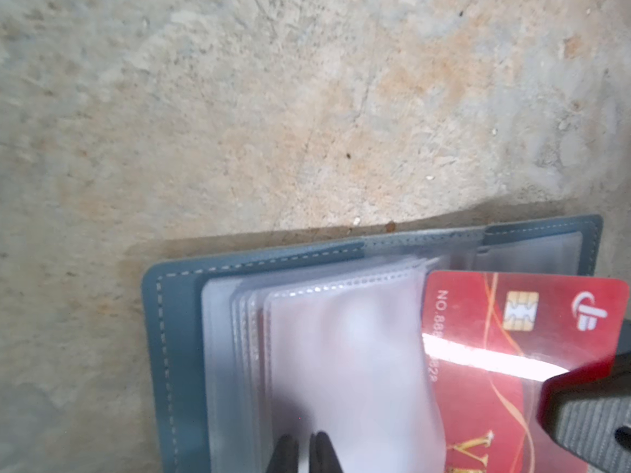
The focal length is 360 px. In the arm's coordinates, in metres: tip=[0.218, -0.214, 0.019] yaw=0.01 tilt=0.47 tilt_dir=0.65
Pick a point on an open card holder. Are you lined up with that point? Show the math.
Open card holder: pixel (177, 348)
Going straight down, the gripper lands at: (278, 417)
Error right in the picture ≈ -0.028 m
Error up in the picture ≈ 0.028 m
Picture right, in the arm's axes = (cos(yaw), sin(yaw)) = (cos(0.01), sin(0.01)) = (1.000, 0.010)
Picture up, in the arm's axes = (-sin(yaw), cos(yaw)) = (-0.010, 1.000)
Move = error right × picture right + error up × picture up = -0.028 × (1.000, 0.010) + 0.028 × (-0.010, 1.000) = (-0.028, 0.028) m
New position = tip + move = (0.218, -0.214) + (-0.028, 0.028) = (0.190, -0.186) m
Distance to move = √((-0.028)² + 0.028²) = 0.040 m
Lined up (within 0.02 m)? 0.040 ≥ 0.02, so no
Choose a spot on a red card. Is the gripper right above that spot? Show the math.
Red card: pixel (503, 405)
Going straight down, the gripper lands at: (278, 417)
Error right in the picture ≈ 0.062 m
Error up in the picture ≈ 0.003 m
Picture right, in the arm's axes = (cos(yaw), sin(yaw)) = (cos(0.01), sin(0.01)) = (1.000, 0.010)
Picture up, in the arm's axes = (-sin(yaw), cos(yaw)) = (-0.010, 1.000)
Move = error right × picture right + error up × picture up = 0.062 × (1.000, 0.010) + 0.003 × (-0.010, 1.000) = (0.062, 0.004) m
New position = tip + move = (0.218, -0.214) + (0.062, 0.004) = (0.280, -0.210) m
Distance to move = √(0.062² + 0.004²) = 0.062 m
Lined up (within 0.02 m)? 0.062 ≥ 0.02, so no
